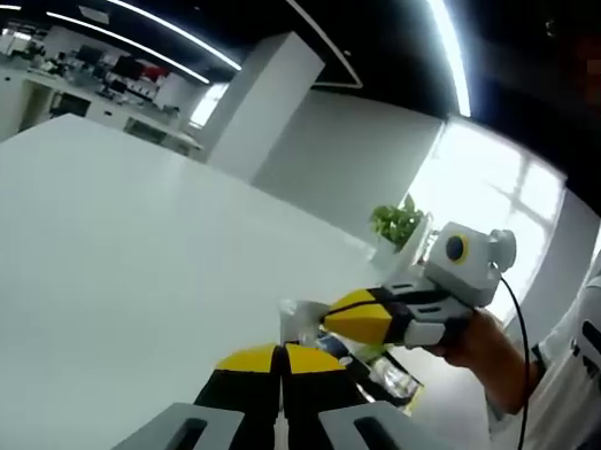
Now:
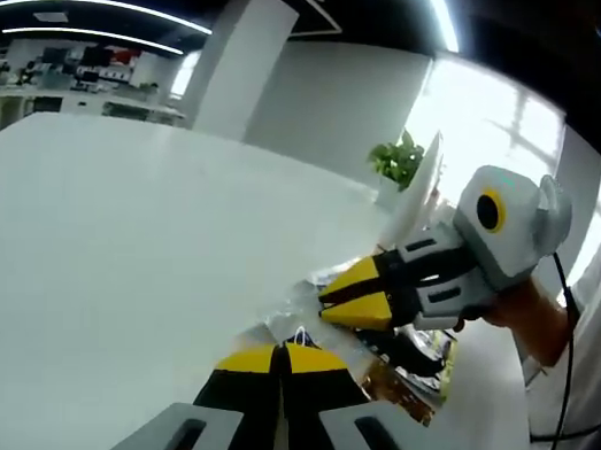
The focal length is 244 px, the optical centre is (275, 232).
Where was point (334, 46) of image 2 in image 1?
[354, 100]
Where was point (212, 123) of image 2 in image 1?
[226, 160]
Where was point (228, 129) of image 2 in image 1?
[241, 168]
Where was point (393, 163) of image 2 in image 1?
[393, 225]
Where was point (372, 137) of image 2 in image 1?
[377, 196]
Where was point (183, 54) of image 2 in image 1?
[208, 84]
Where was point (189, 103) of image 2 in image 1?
[208, 135]
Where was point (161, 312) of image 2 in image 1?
[198, 329]
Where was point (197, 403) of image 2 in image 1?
on the gripper
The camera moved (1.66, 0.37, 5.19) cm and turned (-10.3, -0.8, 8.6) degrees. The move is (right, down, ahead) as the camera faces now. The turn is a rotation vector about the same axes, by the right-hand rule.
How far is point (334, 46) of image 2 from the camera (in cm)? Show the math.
Same point in image 1: (354, 100)
Lens distortion: too large to triangulate
Depth by eye ≈ 243.9 cm
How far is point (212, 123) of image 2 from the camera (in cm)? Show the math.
Same point in image 1: (226, 160)
Lens distortion: too large to triangulate
Depth by eye ≈ 245.3 cm
